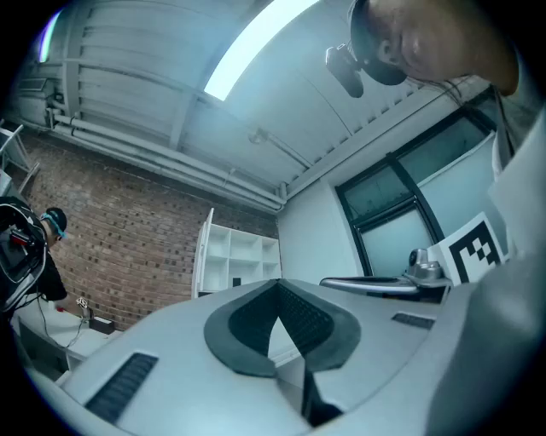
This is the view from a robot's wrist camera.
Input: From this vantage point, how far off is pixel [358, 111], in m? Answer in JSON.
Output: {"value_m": 1.15}
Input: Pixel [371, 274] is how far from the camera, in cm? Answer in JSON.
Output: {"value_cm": 122}
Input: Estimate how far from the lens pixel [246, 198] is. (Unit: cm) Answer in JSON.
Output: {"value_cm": 192}
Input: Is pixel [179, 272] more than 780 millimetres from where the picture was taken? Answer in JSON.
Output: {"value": true}
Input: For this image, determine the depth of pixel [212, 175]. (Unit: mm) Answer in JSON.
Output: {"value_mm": 1521}
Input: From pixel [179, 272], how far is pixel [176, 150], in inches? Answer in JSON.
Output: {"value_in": 56}
